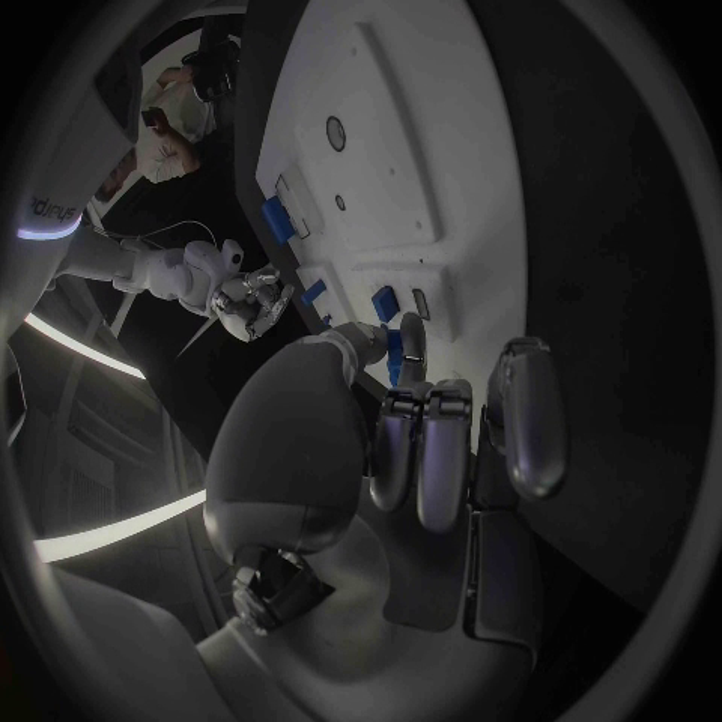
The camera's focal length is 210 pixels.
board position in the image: (378,137)
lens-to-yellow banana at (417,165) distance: Not in the image
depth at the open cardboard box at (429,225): No open cardboard box visible
